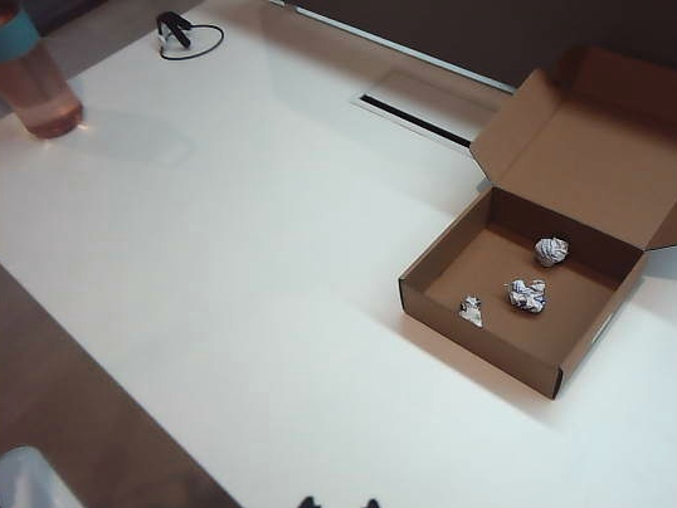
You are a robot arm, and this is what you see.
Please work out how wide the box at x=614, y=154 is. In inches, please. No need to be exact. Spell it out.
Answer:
ten inches
